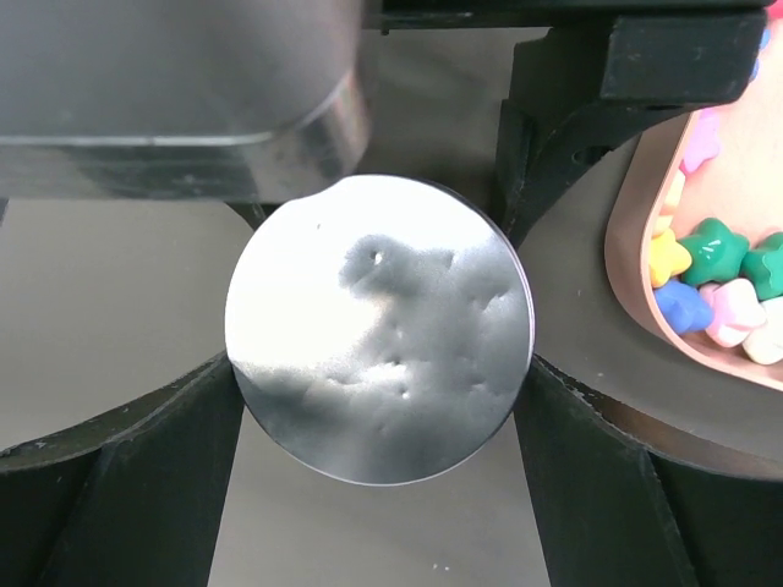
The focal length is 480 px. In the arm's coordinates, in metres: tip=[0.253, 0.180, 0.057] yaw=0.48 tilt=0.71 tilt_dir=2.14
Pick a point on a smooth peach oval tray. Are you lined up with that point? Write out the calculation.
Smooth peach oval tray: at (735, 188)
Spot straight below the gripper: (379, 362)
Error right in the image ≈ 0.125 m
Error up in the image ≈ 0.057 m
Image right, in the arm's axes = (cos(yaw), sin(yaw)) = (cos(0.48), sin(0.48)) = (0.887, 0.462)
Image up, in the arm's axes = (-sin(yaw), cos(yaw)) = (-0.462, 0.887)
Move = error right · image right + error up · image up = 0.125 · (0.887, 0.462) + 0.057 · (-0.462, 0.887) = (0.085, 0.108) m
Goal = tip + move = (0.253, 0.180) + (0.085, 0.108) = (0.338, 0.288) m
Length of the move = √(0.085² + 0.108²) = 0.137 m
Lined up (within 0.02 m)? 0.137 ≥ 0.02, so no
